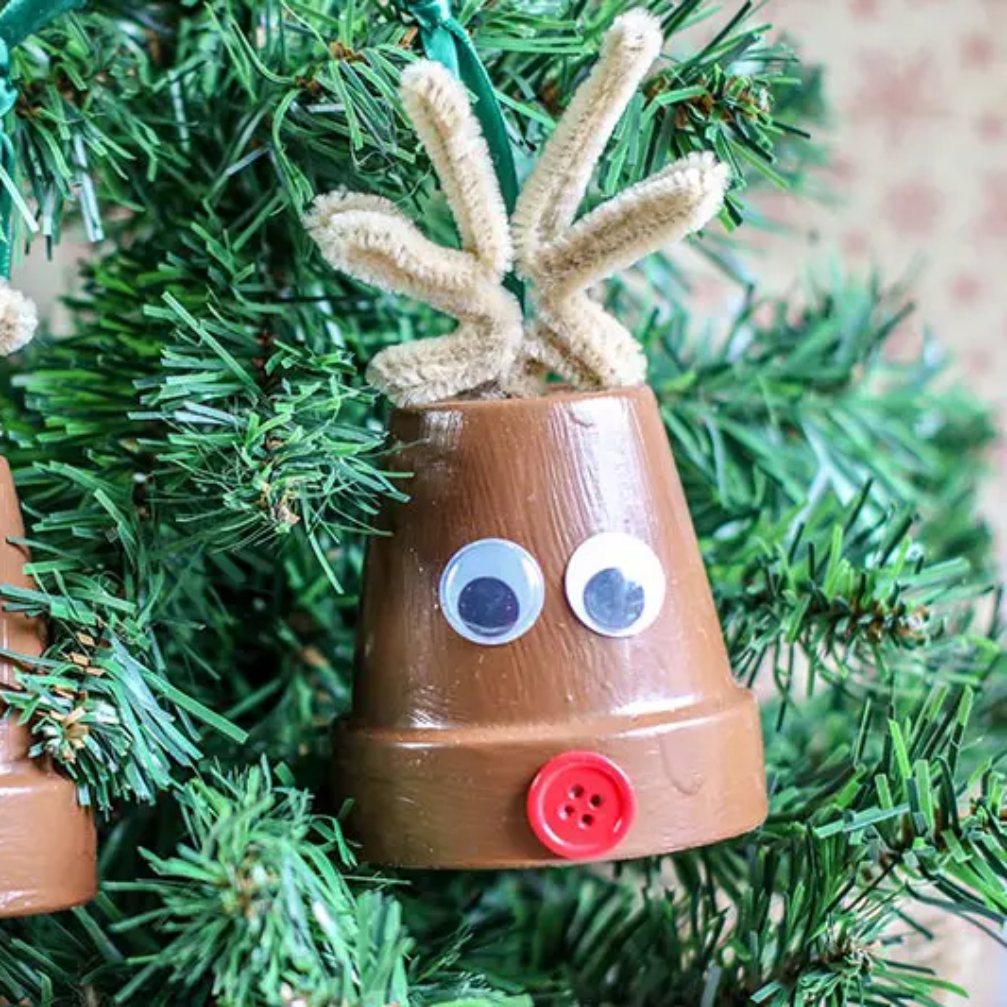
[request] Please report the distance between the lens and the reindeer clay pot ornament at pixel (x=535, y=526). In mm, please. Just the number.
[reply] 291
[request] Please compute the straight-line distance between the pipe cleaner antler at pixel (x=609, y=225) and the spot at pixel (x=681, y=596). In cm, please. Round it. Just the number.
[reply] 5
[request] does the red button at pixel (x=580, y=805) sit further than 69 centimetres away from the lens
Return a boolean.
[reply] False
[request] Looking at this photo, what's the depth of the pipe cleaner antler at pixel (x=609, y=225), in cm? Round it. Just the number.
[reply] 29
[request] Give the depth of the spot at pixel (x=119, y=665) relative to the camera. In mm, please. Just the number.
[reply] 294
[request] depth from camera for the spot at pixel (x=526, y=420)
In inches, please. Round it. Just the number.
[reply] 12
